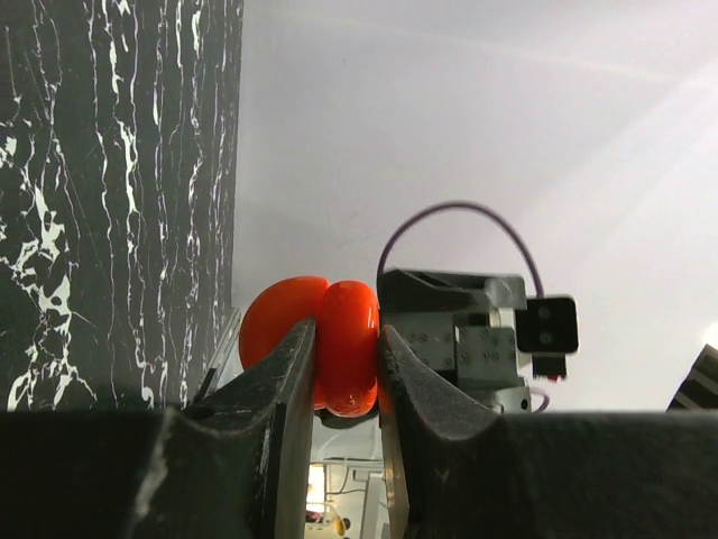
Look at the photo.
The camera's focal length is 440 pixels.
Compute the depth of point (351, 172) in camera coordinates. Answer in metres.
0.739 metres
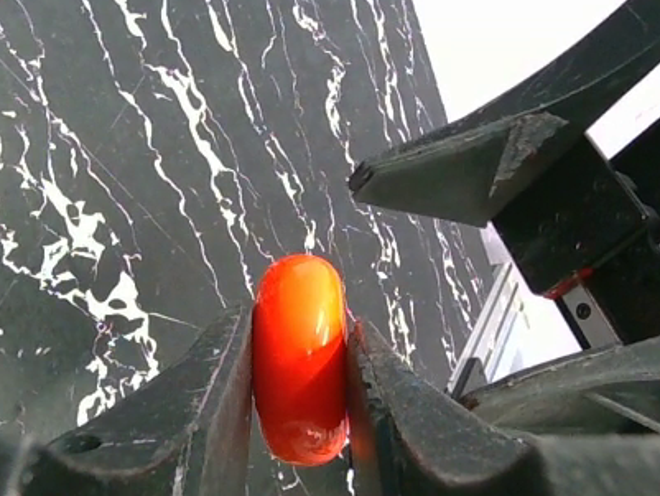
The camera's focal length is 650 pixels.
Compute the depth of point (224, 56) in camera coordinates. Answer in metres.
0.371 metres
